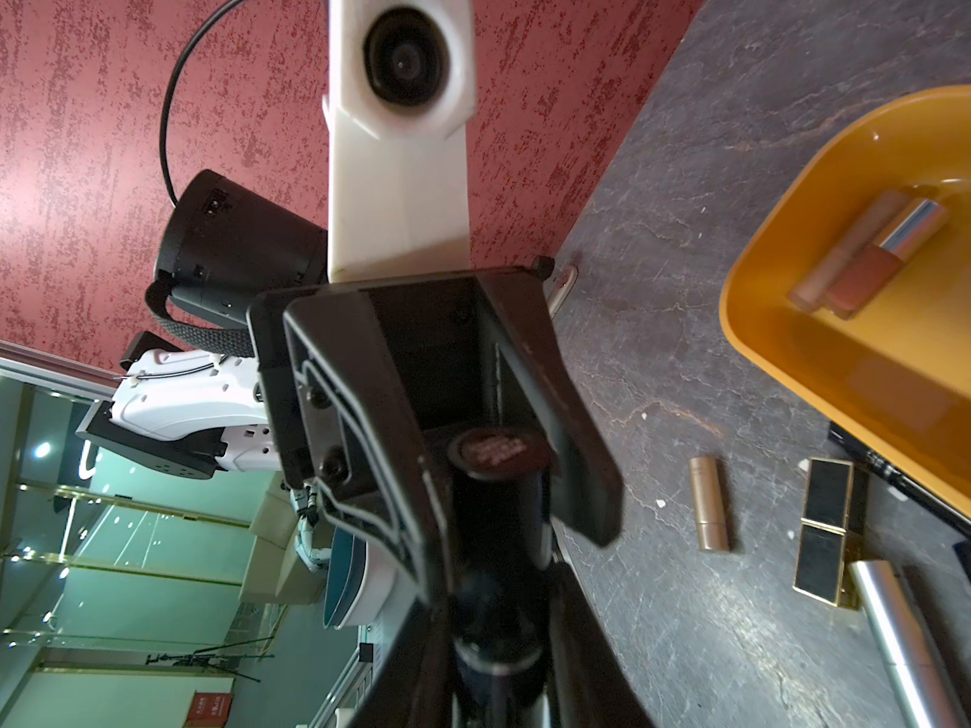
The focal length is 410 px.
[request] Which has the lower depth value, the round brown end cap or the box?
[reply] The round brown end cap is closer.
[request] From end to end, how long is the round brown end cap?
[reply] It measures roughly 1.9 centimetres.
